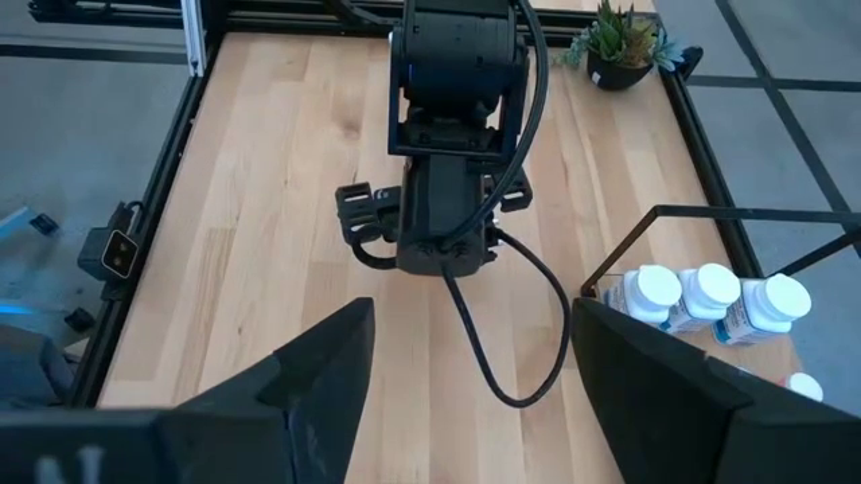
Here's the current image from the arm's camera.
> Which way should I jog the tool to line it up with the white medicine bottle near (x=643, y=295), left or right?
right
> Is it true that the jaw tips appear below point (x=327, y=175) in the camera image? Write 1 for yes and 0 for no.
1
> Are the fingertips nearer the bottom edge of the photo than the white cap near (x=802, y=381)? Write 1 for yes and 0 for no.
0
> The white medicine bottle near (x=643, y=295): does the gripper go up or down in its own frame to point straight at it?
down
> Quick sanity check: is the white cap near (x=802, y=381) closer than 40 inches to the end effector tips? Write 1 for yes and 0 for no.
1
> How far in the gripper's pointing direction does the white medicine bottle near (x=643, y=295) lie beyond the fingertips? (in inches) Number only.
9.7
